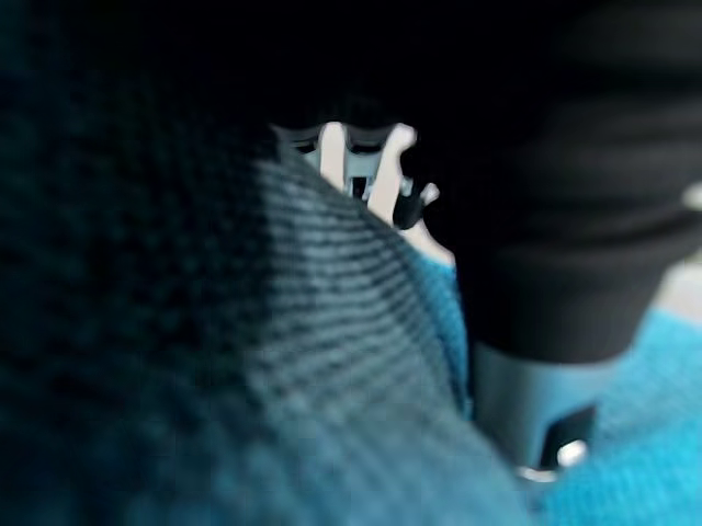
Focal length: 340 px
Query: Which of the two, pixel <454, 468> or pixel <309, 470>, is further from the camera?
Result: pixel <454, 468>
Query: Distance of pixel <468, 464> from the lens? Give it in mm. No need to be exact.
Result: 71 mm
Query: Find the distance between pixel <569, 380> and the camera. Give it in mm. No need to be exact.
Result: 72 mm
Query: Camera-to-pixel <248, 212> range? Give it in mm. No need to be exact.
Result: 62 mm
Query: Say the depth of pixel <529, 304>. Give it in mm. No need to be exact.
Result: 63 mm
